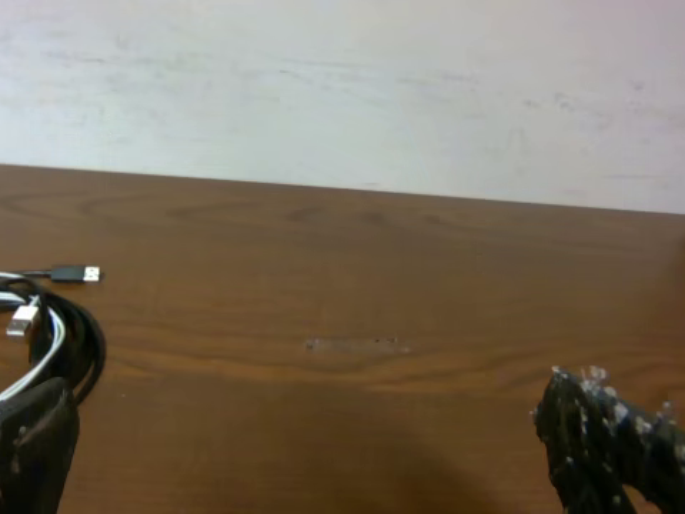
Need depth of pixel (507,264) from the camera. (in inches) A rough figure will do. The camera is 20 inches from pixel (507,264).
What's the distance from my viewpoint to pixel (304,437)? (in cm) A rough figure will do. 29 centimeters or so.
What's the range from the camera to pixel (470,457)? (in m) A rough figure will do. About 0.29 meters from the camera.
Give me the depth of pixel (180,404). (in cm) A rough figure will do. Depth: 29 centimeters.
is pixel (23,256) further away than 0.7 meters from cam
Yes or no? No.
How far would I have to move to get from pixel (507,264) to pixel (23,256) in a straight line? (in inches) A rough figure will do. approx 19 inches
